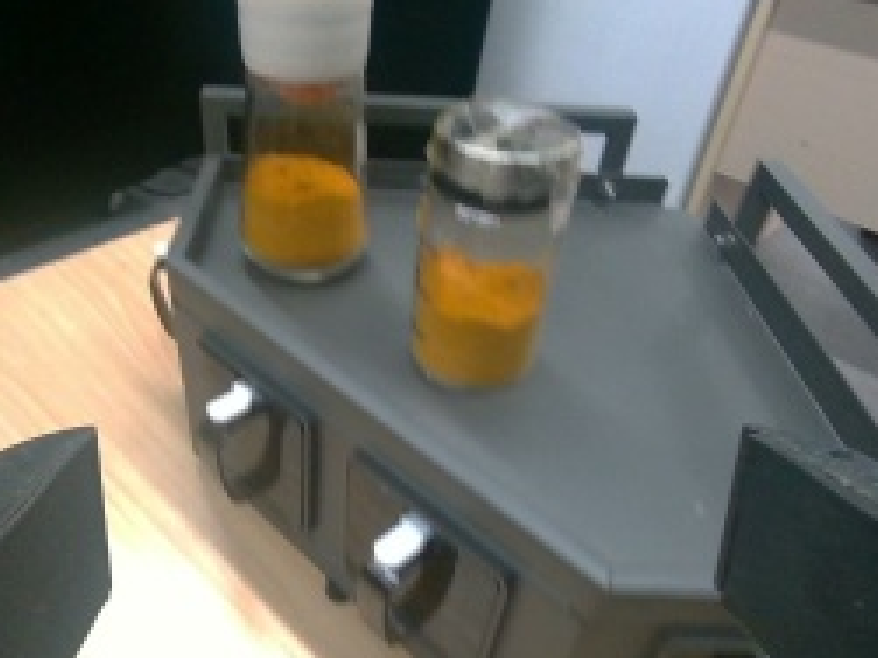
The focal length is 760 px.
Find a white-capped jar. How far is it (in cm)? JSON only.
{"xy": [306, 29], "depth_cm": 30.9}
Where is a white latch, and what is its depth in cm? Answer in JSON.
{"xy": [404, 540], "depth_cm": 29.1}
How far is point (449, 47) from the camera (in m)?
1.79
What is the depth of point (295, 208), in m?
0.36
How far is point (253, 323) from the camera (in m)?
0.33
